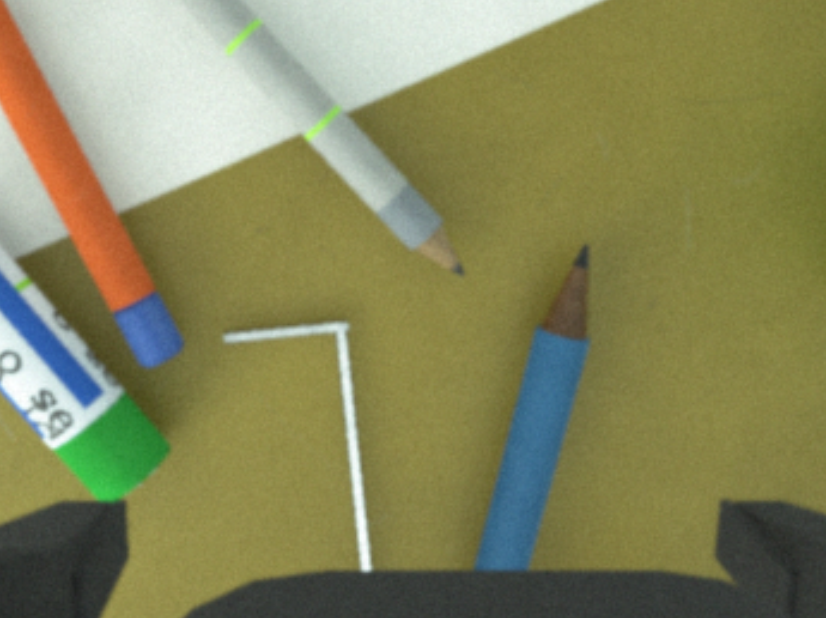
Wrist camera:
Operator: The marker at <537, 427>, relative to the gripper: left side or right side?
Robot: Right, that's it.
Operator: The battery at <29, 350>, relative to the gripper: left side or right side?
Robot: Left, that's it.
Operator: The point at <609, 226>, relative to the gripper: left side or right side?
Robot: Right, that's it.
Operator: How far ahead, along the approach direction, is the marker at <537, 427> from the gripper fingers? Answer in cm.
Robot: 7.8 centimetres along the approach axis.
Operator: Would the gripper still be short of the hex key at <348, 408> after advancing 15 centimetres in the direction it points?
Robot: Nope
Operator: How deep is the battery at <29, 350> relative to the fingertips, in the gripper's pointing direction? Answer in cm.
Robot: 7.0 centimetres or so.
